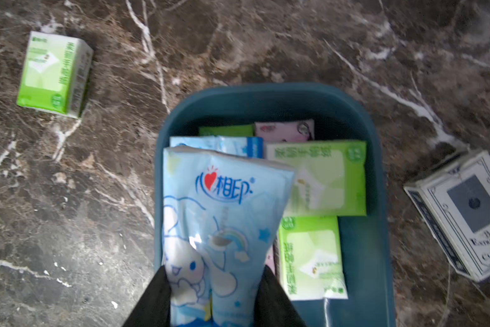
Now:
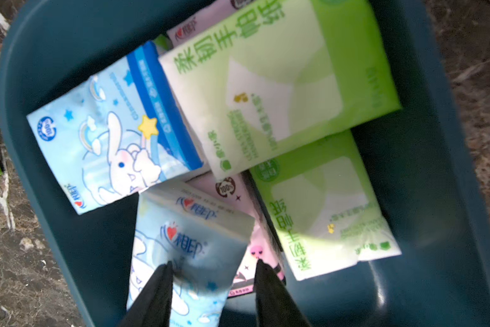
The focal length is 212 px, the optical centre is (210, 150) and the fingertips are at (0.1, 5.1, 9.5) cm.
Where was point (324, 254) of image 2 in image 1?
[306, 286]
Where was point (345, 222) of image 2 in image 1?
[322, 269]
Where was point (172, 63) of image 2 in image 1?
[273, 150]
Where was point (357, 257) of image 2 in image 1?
[323, 294]
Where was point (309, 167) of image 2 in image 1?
[312, 229]
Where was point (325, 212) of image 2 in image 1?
[313, 259]
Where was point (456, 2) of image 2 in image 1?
[391, 182]
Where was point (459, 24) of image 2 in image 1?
[389, 193]
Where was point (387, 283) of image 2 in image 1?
[333, 320]
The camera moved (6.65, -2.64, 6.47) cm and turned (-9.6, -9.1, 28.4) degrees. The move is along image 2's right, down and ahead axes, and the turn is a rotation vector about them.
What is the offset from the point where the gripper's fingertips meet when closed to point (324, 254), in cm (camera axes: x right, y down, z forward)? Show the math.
Match in image 1: (306, 286)
Lens distortion: small
Without the rotation = (306, 286) rotated by (9.6, 9.1, -28.4) degrees = (389, 183)
Disparity in y = 183 - 254 = -71 px
Pixels from centre = 183 - 150 = 33 px
Depth = (focal length * move down - pixels from centre * move ahead) / disparity = (212 * (-2.64) - 33 * 6.47) / (-71) = (-559.68 - 213.51) / (-71) = -773.19 / (-71) = 10.9 cm
Right of the camera: about 5.8 cm
Down from the camera: about 5.0 cm
Offset = (right, down, depth) - fingertips = (5.8, 5.0, 10.9) - (0.1, 5.1, 9.5) = (5.7, -0.1, 1.4) cm
Between the fingers? no
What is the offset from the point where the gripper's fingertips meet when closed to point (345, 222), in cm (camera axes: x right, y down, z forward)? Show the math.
Match in image 1: (322, 269)
Lens distortion: small, but non-square pixels can throw off triangulation
Depth by eye: about 10.2 cm
Right of the camera: about 6.5 cm
Down from the camera: about 3.2 cm
Offset = (right, down, depth) - fingertips = (6.5, 3.2, 10.2) - (0.1, 5.1, 9.5) = (6.4, -1.9, 0.7) cm
Between the fingers? no
